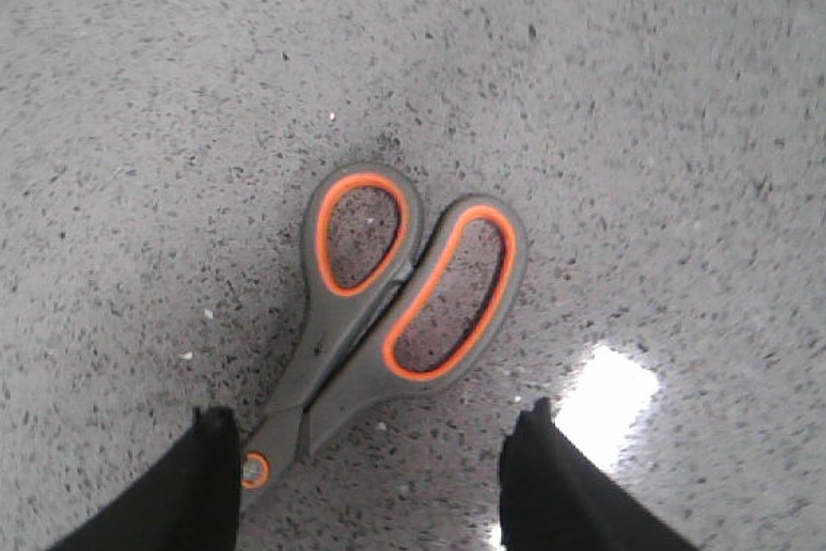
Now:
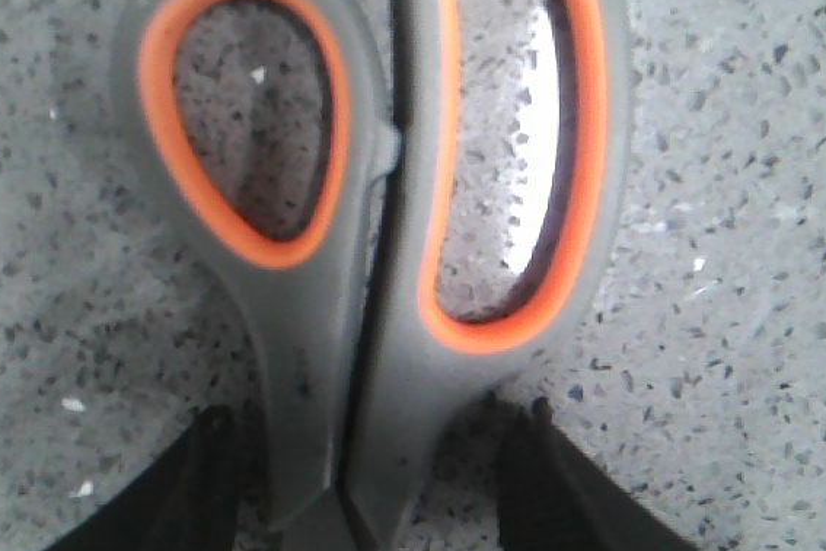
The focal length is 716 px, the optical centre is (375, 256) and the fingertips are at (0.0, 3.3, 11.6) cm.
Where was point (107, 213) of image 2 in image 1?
[276, 241]
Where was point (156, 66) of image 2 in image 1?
[333, 195]
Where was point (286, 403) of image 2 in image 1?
[306, 353]
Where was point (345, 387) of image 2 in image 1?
[335, 363]
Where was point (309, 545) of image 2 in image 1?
[275, 429]
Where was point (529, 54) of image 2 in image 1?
[484, 270]
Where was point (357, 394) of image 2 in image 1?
[338, 369]
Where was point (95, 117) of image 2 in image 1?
[295, 203]
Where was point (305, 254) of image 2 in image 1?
[349, 295]
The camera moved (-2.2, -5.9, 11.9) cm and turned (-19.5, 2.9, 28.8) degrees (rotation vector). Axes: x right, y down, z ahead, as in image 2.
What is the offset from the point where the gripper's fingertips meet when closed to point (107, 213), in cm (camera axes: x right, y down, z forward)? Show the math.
Match in image 1: (276, 241)
Lens distortion: small
Without the rotation = (276, 241) rotated by (19.5, -2.9, -28.8) degrees = (176, 60)
Shift in y = 60 - 213 = -153 px
Pixels from centre = 60 - 256 = -196 px
Depth = (focal length · move down - pixels from centre · move ahead) / shift = (716 · (-5.9) - (-196) · 11.9) / (-153) = (-4224.4 - (-2332.4)) / (-153) = -1892 / (-153) = 12.4 cm
Right of the camera = (x - centre x) · depth / focal length = (107 - 375) · 12.4 / 716 = -4.6 cm
Down from the camera = (y - centre y) · depth / focal length = (213 - 256) · 12.4 / 716 = -0.7 cm
Offset = (right, down, depth) - fingertips = (-4.6, -0.7, 12.4) - (0.0, 3.3, 11.6) = (-4.6, -4.0, 0.8) cm
Between the fingers? no
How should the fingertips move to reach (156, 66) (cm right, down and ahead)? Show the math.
Match in image 1: (333, 195)
Lens distortion: small
Without the rotation = (333, 195) rotated by (19.5, -2.9, -28.8) degrees = (202, -17)
Shift in y = -17 - 66 = -83 px
Pixels from centre = -17 - 256 = -273 px
Depth = (focal length · move down - pixels from centre · move ahead) / shift = (716 · (-5.9) - (-273) · 11.9) / (-83) = (-4224.4 - (-3248.7)) / (-83) = -975.7 / (-83) = 11.8 cm
Right of the camera = (x - centre x) · depth / focal length = (156 - 375) · 11.8 / 716 = -3.6 cm
Down from the camera = (y - centre y) · depth / focal length = (66 - 256) · 11.8 / 716 = -3.1 cm
Offset = (right, down, depth) - fingertips = (-3.6, -3.1, 11.8) - (0.0, 3.3, 11.6) = (-3.6, -6.4, 0.2) cm
Between the fingers? no
